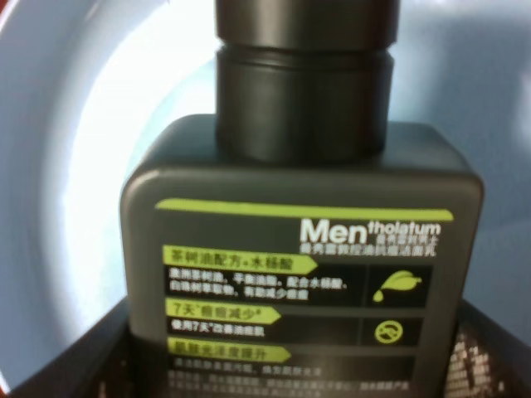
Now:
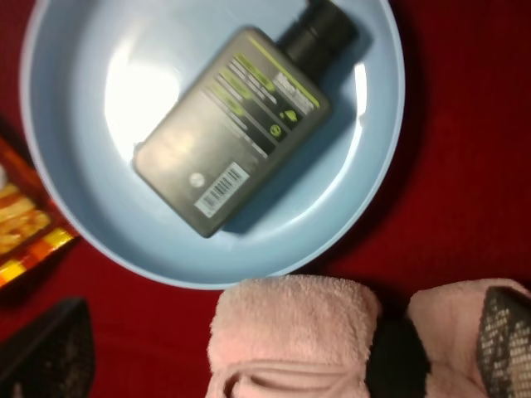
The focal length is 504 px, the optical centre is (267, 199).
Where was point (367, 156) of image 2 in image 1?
out of view
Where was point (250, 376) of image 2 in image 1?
out of view
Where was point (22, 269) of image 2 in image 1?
out of view
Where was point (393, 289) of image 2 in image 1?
out of view
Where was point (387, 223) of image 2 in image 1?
out of view
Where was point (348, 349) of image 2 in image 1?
out of view
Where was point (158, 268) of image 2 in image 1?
out of view
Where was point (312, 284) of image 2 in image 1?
out of view
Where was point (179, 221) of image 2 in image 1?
out of view
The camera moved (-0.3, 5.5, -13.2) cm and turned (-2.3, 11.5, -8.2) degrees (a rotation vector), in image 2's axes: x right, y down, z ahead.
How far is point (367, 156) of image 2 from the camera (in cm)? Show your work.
In image 1: out of view, so can't triangulate
Estimated depth ≈ 28.0 cm
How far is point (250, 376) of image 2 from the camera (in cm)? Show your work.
In image 1: out of view, so can't triangulate
Estimated depth ≈ 23.0 cm
